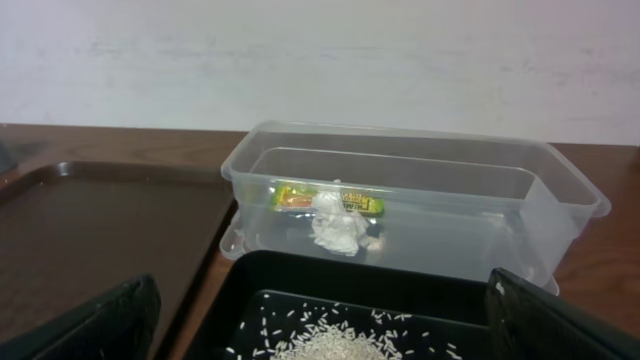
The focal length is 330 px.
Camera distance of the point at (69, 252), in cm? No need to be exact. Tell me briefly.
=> Seen from the camera, the point at (69, 252) lies at a depth of 33 centimeters.
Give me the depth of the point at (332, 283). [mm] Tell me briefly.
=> The camera sees the point at (332, 283) at a depth of 281 millimeters.
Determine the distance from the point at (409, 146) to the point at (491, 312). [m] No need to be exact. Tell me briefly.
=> The point at (491, 312) lies at a distance from the point at (409, 146) of about 0.29 meters.
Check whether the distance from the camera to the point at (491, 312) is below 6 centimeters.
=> No
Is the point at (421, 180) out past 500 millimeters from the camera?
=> No
